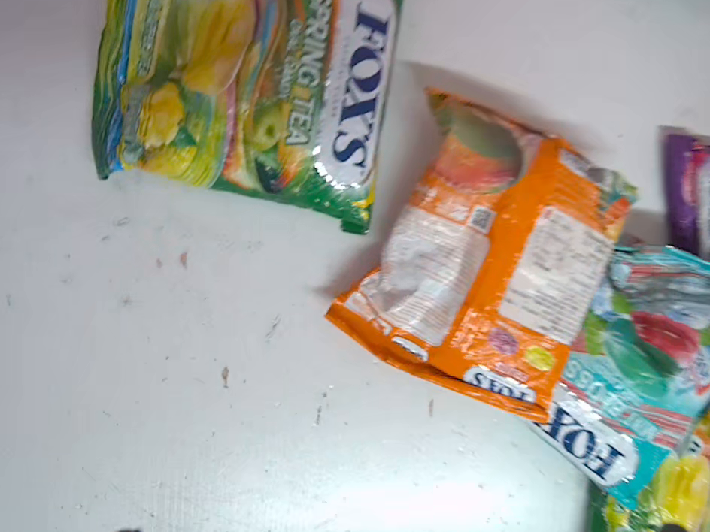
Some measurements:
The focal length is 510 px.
Depth of the spot at pixel (x=505, y=192) from the viewer?
25.5 centimetres.
What depth does the camera see the spot at pixel (x=697, y=460) at?
30.8 centimetres.
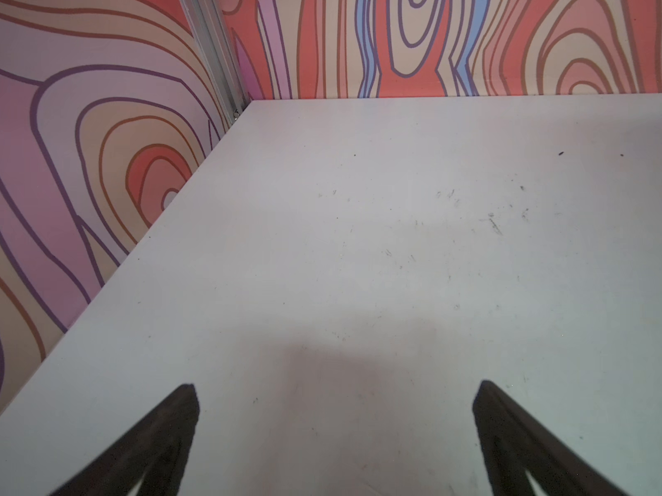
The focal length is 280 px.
Depth of the spot at pixel (x=631, y=342) from the viewer?
15.5 centimetres.
What depth does the camera see the spot at pixel (x=39, y=83) at?
22.9 centimetres.
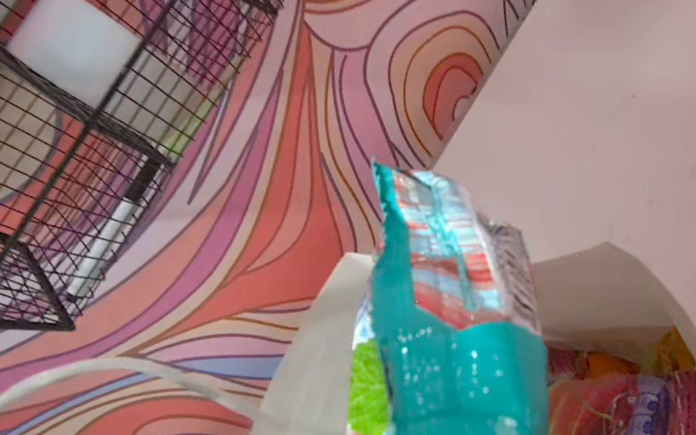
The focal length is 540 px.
Depth of the spot at pixel (x=112, y=35) from the viewer?
34.5 centimetres.
What depth does the camera see the spot at pixel (x=251, y=217) at?
59.6 centimetres.
